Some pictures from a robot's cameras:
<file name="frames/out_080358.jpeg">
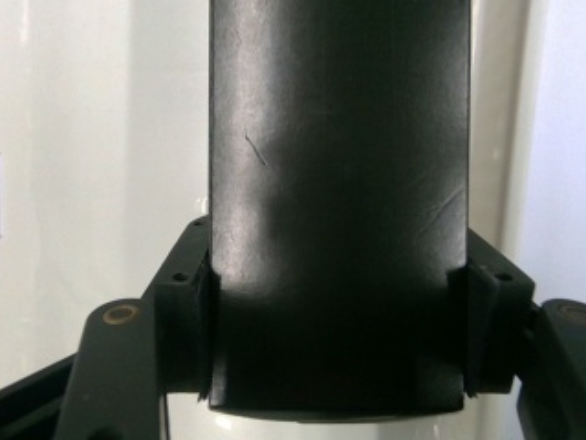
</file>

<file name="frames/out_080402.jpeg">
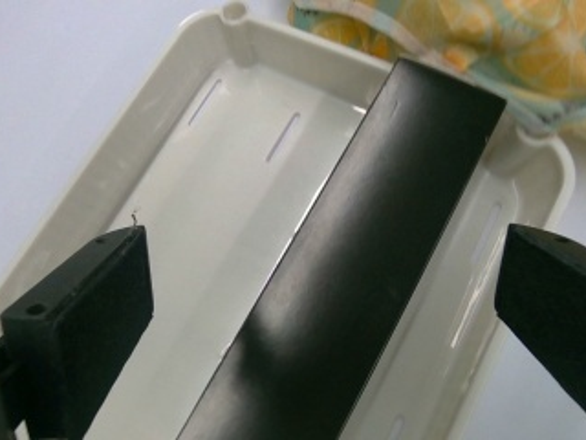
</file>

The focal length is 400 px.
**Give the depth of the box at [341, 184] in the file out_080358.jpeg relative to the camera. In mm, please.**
76

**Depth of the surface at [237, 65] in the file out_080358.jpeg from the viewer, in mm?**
75

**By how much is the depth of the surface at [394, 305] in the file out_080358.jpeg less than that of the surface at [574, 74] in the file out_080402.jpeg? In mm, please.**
86

